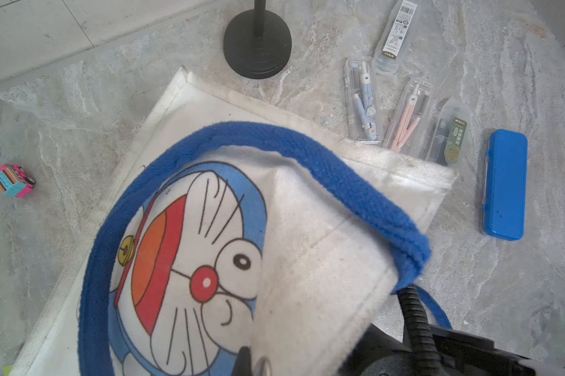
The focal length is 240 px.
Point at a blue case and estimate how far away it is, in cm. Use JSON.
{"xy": [508, 146], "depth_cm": 35.5}
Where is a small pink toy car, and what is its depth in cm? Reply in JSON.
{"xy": [12, 180], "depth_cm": 31.8}
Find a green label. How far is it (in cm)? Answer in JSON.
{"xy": [458, 126], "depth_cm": 36.2}
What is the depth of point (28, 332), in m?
0.317
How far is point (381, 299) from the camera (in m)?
0.088
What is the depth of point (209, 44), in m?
0.392
